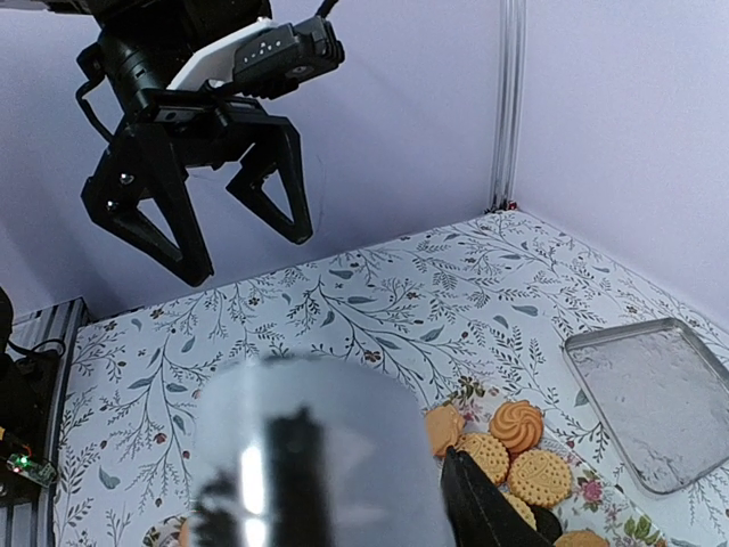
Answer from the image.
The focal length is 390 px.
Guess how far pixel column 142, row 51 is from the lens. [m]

0.188 m

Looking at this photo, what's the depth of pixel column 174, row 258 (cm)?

17.3 cm

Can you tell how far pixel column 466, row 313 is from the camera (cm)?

40.7 cm

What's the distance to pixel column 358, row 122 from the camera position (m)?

0.525 m

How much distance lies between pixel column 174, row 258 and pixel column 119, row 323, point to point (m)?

0.316 m

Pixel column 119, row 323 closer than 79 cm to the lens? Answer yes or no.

yes

